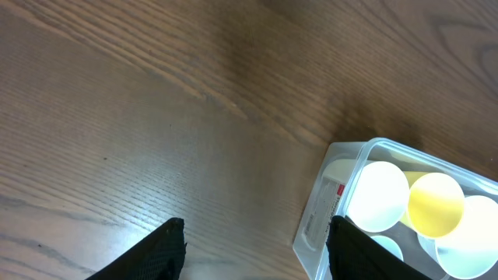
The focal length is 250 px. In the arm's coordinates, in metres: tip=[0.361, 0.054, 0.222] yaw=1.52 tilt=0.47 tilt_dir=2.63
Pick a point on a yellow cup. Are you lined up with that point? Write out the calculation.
Yellow cup: pixel (433, 215)
Going straight down, the gripper lands at: (210, 159)
Offset right in the picture ≈ 0.256 m
Offset up in the picture ≈ -0.061 m
Picture right, in the arm's axes = (cos(yaw), sin(yaw)) = (cos(1.52), sin(1.52)) = (0.051, 0.999)
Picture up, in the arm's axes = (-sin(yaw), cos(yaw)) = (-0.999, 0.051)
Move = offset right × picture right + offset up × picture up = 0.256 × (0.051, 0.999) + (-0.061) × (-0.999, 0.051) = (0.074, 0.253) m
Goal = tip + move = (0.361, 0.054) + (0.074, 0.253) = (0.435, 0.307) m
Length of the move = √(0.074² + 0.253²) = 0.264 m
Lined up (within 0.02 m)? 0.264 ≥ 0.02, so no
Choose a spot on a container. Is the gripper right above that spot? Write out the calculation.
Container: pixel (332, 193)
Going straight down, the gripper lands at: (210, 159)
Offset right in the picture ≈ 0.133 m
Offset up in the picture ≈ -0.033 m
Picture right, in the arm's axes = (cos(yaw), sin(yaw)) = (cos(1.52), sin(1.52)) = (0.051, 0.999)
Picture up, in the arm's axes = (-sin(yaw), cos(yaw)) = (-0.999, 0.051)
Move = offset right × picture right + offset up × picture up = 0.133 × (0.051, 0.999) + (-0.033) × (-0.999, 0.051) = (0.040, 0.131) m
Goal = tip + move = (0.361, 0.054) + (0.040, 0.131) = (0.401, 0.185) m
Length of the move = √(0.040² + 0.131²) = 0.137 m
Lined up (within 0.02 m)? 0.137 ≥ 0.02, so no
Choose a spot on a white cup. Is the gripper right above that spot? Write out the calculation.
White cup: pixel (377, 206)
Going straight down, the gripper lands at: (210, 159)
Offset right in the picture ≈ 0.175 m
Offset up in the picture ≈ -0.044 m
Picture right, in the arm's axes = (cos(yaw), sin(yaw)) = (cos(1.52), sin(1.52)) = (0.051, 0.999)
Picture up, in the arm's axes = (-sin(yaw), cos(yaw)) = (-0.999, 0.051)
Move = offset right × picture right + offset up × picture up = 0.175 × (0.051, 0.999) + (-0.044) × (-0.999, 0.051) = (0.053, 0.173) m
Goal = tip + move = (0.361, 0.054) + (0.053, 0.173) = (0.414, 0.227) m
Length of the move = √(0.053² + 0.173²) = 0.181 m
Lined up (within 0.02 m)? 0.181 ≥ 0.02, so no
